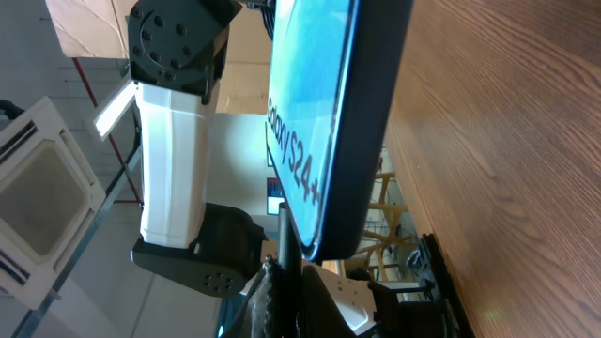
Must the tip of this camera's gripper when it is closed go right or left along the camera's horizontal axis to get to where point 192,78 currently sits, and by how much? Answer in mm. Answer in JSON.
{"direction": "left", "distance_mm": 77}

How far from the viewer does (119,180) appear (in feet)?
9.961

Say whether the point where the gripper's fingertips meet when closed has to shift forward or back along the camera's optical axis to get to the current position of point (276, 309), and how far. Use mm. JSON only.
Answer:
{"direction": "back", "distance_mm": 29}

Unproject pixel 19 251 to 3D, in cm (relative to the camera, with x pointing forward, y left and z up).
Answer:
(167.7, 154.6, -46.7)

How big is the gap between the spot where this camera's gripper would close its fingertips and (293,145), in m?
0.048

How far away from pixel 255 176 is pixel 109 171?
165.1 centimetres

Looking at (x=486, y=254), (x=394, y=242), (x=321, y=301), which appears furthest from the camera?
(x=394, y=242)

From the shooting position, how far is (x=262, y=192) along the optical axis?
3.769 m

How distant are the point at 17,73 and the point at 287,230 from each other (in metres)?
3.689

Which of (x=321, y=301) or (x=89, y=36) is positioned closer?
(x=321, y=301)

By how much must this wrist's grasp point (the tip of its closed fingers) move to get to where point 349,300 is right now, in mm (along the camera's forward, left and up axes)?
(329, -73, -152)

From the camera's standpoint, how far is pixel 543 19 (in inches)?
12.62

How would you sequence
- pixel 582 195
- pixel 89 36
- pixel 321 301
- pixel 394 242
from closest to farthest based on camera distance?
pixel 321 301, pixel 582 195, pixel 89 36, pixel 394 242

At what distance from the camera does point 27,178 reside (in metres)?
1.727

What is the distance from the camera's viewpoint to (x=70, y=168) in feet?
6.890

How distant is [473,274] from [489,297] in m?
0.040

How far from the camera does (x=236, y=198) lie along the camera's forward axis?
385.0cm

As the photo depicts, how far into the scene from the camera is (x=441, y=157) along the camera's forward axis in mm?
538

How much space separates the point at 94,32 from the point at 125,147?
3129mm

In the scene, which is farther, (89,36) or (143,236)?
(89,36)

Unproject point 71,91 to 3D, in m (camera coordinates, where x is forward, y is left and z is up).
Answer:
(3.078, 2.303, 0.770)

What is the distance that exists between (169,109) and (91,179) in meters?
2.571

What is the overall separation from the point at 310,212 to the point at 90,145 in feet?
12.808

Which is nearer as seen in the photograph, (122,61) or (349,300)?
(349,300)

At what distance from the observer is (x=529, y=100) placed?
0.339 m

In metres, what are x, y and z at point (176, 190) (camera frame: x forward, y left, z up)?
(0.291, 0.117, -0.022)

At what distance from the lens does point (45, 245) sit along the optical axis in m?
1.863
